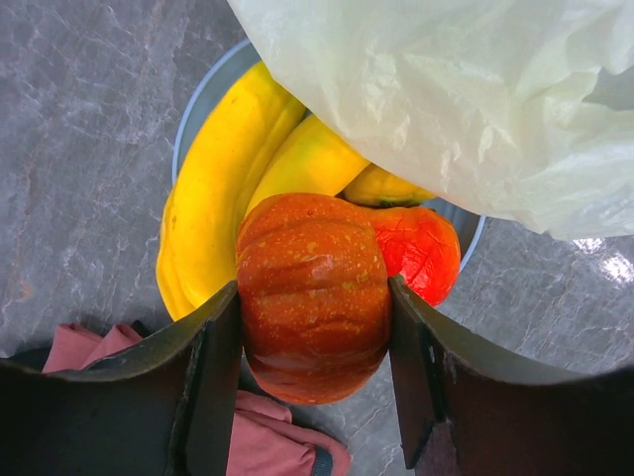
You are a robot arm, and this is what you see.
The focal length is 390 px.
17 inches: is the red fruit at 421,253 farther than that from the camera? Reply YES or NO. NO
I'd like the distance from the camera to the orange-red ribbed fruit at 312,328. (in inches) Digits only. 4.6
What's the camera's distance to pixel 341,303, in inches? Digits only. 4.7
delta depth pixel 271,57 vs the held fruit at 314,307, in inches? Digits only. 1.8
